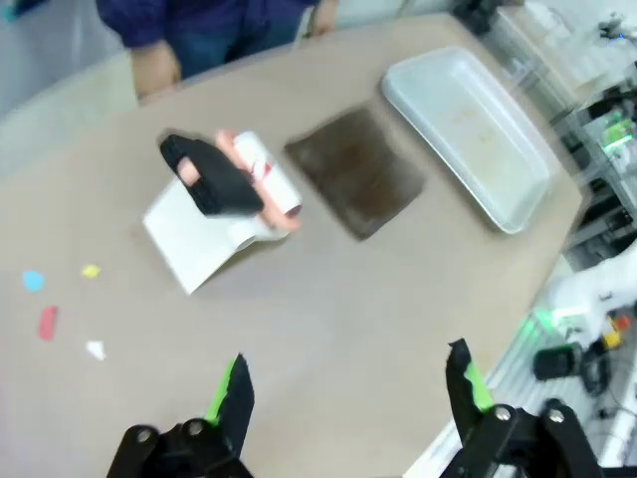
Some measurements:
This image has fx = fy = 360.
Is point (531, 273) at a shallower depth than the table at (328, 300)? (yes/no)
No

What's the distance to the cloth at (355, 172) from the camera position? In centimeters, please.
49.9 centimeters or so.

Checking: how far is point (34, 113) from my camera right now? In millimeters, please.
Looks like 1151 millimeters.

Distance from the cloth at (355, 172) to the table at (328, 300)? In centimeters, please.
About 18.5 centimeters, straight-line.

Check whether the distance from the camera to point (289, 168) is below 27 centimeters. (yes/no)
No

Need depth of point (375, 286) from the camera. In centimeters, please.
Roughly 45.7 centimeters.

